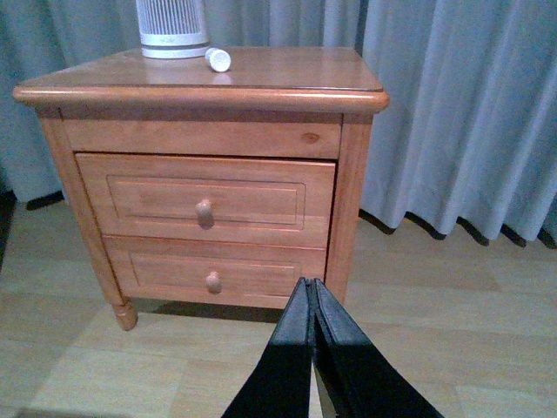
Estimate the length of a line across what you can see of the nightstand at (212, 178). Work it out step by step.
True size ≈ 44.1 cm
Edge pixels: (69, 198), (366, 158)
Size in the image = √((366 - 69)² + (198 - 158)²) = 300 px
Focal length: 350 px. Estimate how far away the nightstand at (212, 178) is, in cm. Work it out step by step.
Depth = focal length · true size / size in the image = 350 · 44.1 / 300 = 51.5 cm
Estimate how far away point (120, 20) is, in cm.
81.6
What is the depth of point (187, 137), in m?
0.463
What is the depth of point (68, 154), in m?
0.486
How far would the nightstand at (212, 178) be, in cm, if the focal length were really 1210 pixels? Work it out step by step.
Depth = focal length · true size / size in the image = 1210 · 44.1 / 300 = 177.9 cm
